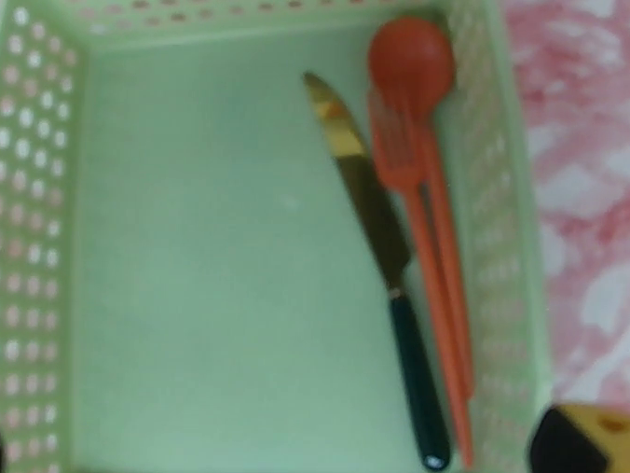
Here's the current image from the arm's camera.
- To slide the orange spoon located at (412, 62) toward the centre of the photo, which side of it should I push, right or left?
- right
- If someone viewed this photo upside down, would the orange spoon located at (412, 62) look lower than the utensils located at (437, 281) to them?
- yes
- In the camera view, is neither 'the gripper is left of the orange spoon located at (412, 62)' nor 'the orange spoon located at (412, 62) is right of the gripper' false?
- yes
